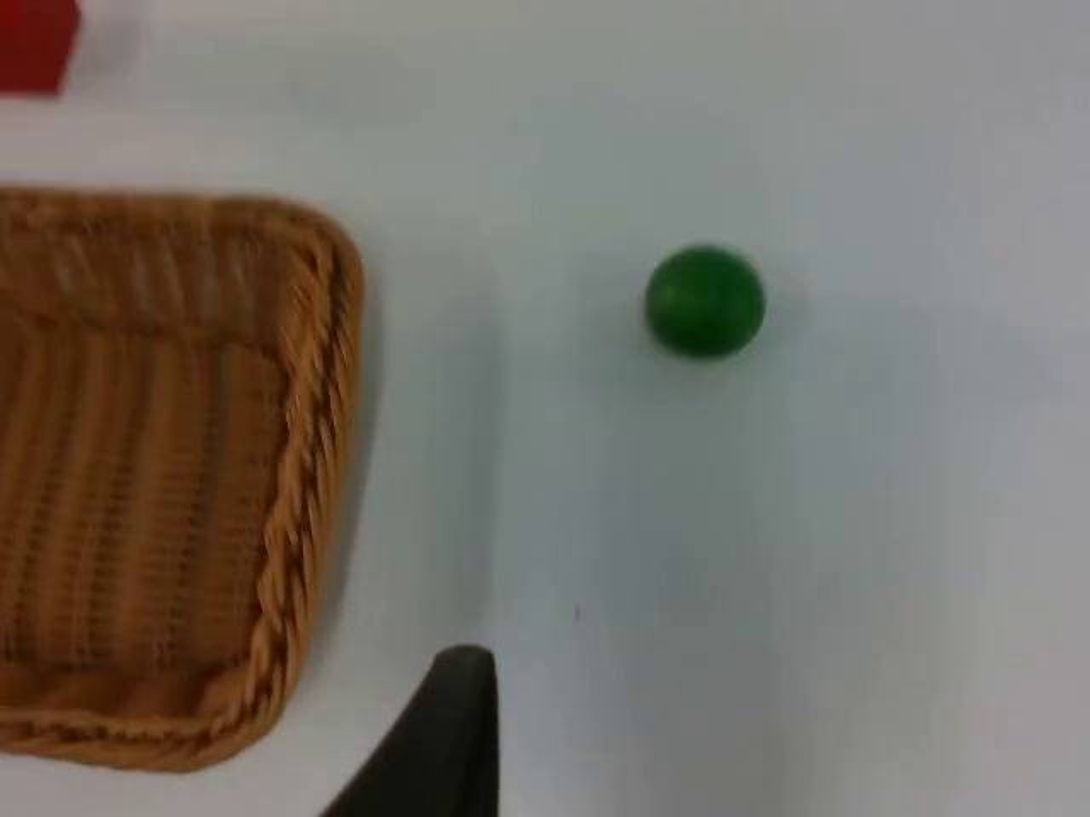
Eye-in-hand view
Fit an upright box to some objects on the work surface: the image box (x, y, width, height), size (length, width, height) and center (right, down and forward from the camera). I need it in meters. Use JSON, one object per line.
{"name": "green ball", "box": [645, 247, 121, 110], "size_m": [0.042, 0.036, 0.035], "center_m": [0.060, -0.035, 0.394]}

